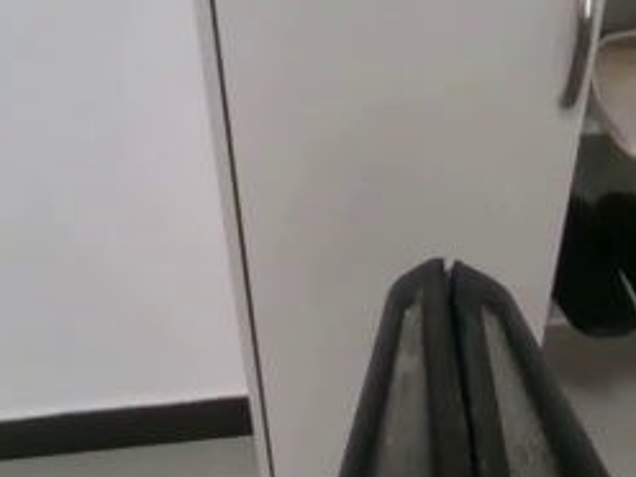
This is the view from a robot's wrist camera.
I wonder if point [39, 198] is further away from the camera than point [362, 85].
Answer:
yes
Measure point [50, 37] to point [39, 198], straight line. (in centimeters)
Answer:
19.9 centimeters
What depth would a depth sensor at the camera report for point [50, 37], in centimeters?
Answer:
90.9 centimeters
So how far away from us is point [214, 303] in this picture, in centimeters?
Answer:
112.1 centimeters
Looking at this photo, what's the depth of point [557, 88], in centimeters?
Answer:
62.8 centimeters
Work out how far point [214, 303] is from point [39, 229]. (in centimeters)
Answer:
23.4 centimeters
